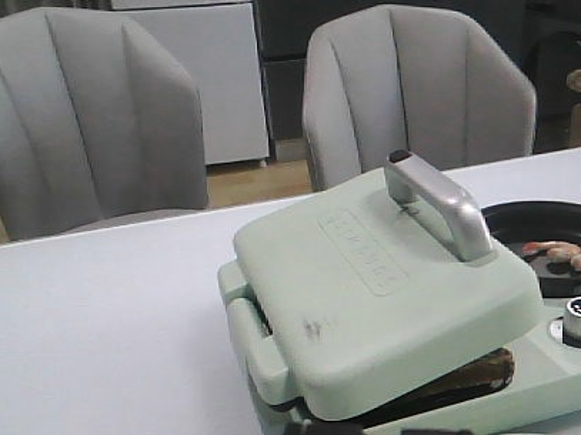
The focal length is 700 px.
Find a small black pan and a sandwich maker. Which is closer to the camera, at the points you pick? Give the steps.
Small black pan: pixel (517, 224), depth: about 67.5 cm
Sandwich maker: pixel (383, 310), depth: about 43.9 cm
Compare the depths: 43.9 < 67.5
Closer: sandwich maker
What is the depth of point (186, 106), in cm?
159.8
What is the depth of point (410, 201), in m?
0.54
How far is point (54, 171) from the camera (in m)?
1.56
